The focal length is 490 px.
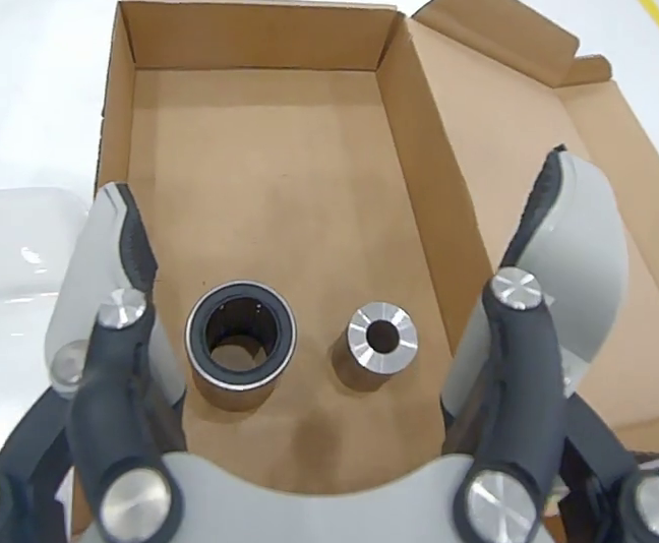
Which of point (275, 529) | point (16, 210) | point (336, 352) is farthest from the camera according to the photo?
point (336, 352)

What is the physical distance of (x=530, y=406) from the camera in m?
0.077

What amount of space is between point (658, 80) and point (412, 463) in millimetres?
1707

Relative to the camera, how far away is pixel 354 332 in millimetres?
270

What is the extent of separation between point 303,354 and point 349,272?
6.2 cm

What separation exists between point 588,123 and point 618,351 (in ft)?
0.791

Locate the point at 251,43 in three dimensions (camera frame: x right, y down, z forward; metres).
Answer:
(-0.064, -0.179, 0.363)

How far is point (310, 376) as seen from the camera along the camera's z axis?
0.308 meters

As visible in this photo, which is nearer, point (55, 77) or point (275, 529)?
point (275, 529)

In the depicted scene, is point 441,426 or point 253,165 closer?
point 441,426

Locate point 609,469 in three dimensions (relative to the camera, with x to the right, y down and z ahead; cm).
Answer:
(4.6, 3.3, 8.5)

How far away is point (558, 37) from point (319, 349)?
1.145 ft

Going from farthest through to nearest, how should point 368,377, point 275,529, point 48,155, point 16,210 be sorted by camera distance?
point 48,155 > point 368,377 > point 16,210 > point 275,529

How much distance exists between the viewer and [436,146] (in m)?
0.324

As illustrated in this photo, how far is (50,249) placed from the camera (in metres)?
0.263

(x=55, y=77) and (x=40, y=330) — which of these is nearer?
(x=40, y=330)

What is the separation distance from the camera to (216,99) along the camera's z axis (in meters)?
0.372

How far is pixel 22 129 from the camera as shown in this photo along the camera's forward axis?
0.341m

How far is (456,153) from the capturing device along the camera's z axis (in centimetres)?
30.6

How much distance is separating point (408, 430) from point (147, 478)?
10.14 inches

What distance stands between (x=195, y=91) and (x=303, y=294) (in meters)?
0.186

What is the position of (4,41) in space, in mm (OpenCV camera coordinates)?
(-265, -183, 366)

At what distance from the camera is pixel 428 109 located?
0.330 m
